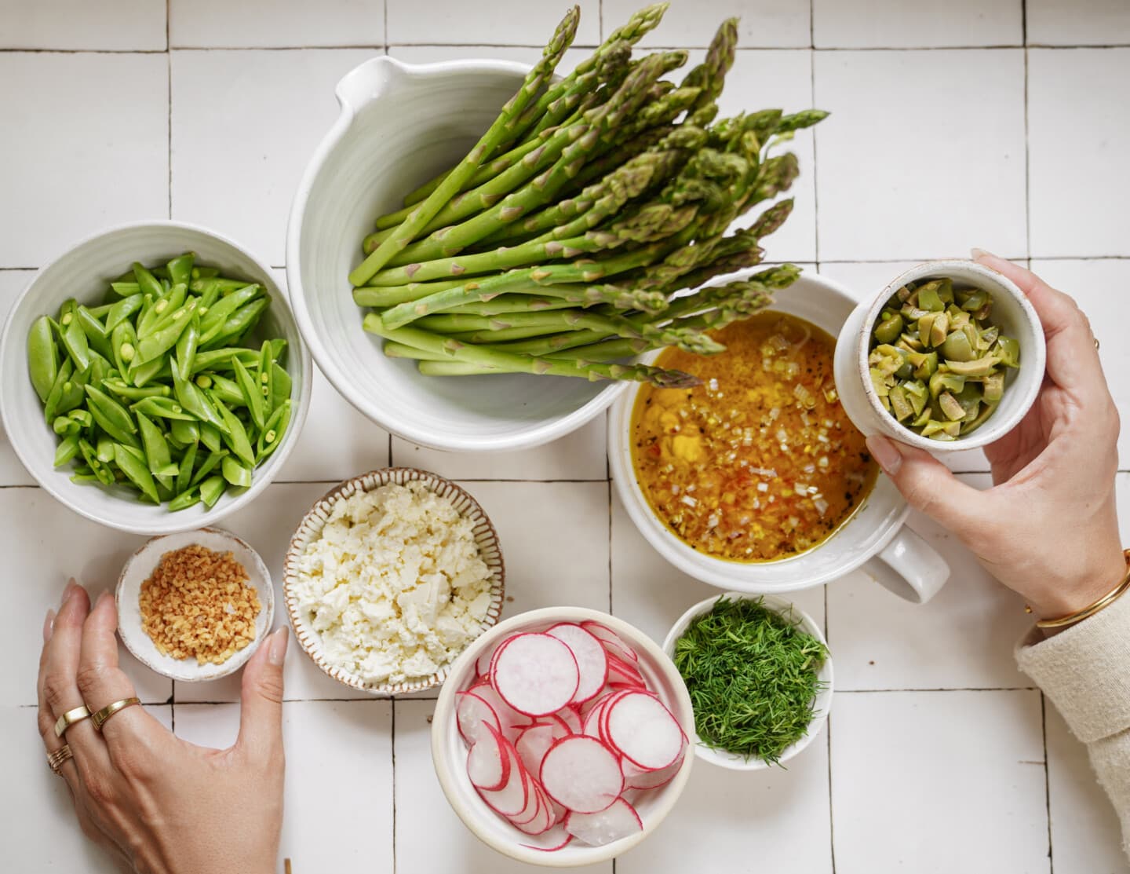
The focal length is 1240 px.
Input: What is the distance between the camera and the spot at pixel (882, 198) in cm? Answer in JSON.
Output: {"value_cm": 65.1}
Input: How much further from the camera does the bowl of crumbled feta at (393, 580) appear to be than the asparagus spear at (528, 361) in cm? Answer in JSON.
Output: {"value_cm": 8.3}
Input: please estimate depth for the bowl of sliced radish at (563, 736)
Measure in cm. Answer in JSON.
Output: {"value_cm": 56.2}
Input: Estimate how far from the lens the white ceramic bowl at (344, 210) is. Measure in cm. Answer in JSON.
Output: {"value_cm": 53.9}
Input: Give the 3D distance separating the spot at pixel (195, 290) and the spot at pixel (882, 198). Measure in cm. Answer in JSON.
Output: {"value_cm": 35.3}
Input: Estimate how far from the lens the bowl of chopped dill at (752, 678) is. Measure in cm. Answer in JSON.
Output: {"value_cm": 61.0}
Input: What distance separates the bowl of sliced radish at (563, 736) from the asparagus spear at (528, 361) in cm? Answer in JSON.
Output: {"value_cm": 17.3}
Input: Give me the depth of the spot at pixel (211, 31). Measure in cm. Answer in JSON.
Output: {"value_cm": 64.0}
